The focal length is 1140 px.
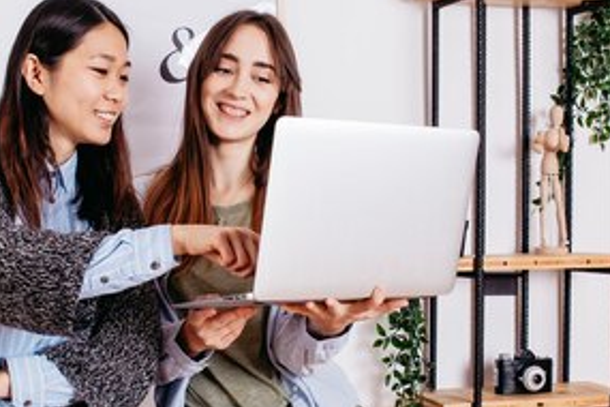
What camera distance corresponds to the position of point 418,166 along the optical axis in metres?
1.42

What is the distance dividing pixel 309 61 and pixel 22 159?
97cm

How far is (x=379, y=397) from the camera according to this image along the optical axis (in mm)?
2472

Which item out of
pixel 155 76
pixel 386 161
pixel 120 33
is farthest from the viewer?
pixel 155 76

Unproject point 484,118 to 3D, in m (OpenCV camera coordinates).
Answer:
(0.37, -0.18, 2.44)

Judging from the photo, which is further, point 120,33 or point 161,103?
point 161,103

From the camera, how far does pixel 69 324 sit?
143 cm

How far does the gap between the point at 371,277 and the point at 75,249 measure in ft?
1.23

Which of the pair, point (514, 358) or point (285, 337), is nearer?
point (285, 337)

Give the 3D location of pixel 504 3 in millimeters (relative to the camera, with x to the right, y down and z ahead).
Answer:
(425, -430, 2531)

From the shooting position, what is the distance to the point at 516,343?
258 cm

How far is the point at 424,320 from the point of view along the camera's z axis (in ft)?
8.09

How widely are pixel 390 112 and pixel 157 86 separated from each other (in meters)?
0.52

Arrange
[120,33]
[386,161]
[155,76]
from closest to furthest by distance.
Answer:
[386,161] < [120,33] < [155,76]

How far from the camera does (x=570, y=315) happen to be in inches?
103

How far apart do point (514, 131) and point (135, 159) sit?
2.82ft

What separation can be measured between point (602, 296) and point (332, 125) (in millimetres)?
1488

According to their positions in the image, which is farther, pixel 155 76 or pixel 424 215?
pixel 155 76

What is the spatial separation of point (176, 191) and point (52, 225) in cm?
25

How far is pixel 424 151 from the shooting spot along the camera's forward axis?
1.42m

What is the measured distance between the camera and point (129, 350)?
5.22 feet

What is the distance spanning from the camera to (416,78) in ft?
8.17

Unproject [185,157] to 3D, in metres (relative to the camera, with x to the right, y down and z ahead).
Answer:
(-0.19, -0.07, 1.80)
